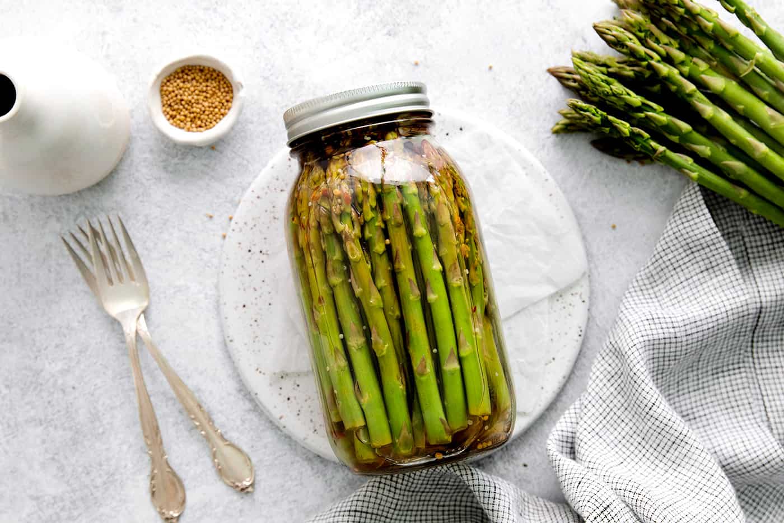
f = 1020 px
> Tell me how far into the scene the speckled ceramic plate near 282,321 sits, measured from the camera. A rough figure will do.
Approximately 546 mm.
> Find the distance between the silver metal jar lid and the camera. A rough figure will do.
Maybe 464 mm.
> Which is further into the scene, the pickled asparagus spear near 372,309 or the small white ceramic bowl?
The small white ceramic bowl is more distant.
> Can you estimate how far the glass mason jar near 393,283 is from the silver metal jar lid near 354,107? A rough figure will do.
It's about 82 mm.
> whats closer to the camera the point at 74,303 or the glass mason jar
The glass mason jar, it seems.
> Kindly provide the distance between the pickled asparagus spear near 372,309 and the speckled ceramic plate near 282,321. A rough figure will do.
They're about 98 mm apart.
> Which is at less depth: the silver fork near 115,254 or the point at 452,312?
Pretty sure it's the point at 452,312.
